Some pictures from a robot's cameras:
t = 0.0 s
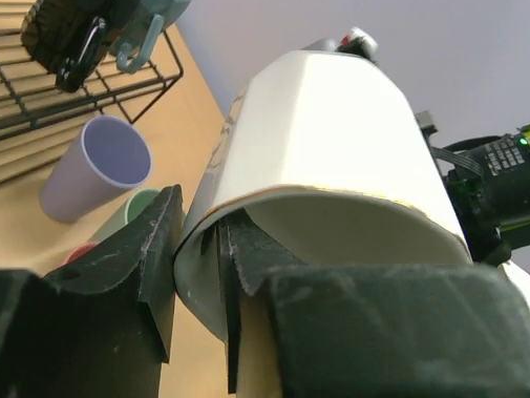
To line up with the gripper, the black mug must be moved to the right in this image.
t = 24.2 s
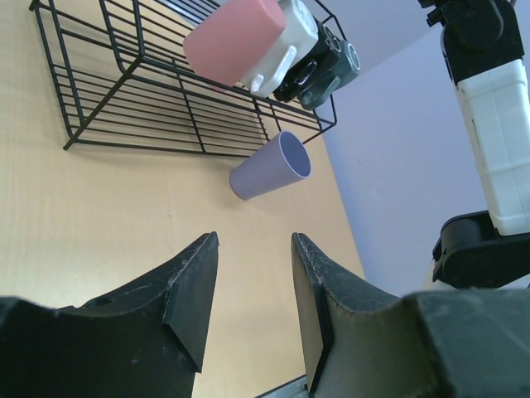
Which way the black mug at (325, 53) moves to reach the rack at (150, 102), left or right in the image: left.
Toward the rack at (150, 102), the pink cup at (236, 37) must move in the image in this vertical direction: down.
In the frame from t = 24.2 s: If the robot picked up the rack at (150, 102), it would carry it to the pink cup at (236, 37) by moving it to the right in the frame.
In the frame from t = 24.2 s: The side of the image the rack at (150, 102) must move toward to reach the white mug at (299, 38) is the right.
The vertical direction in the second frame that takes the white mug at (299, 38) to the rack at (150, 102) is down.
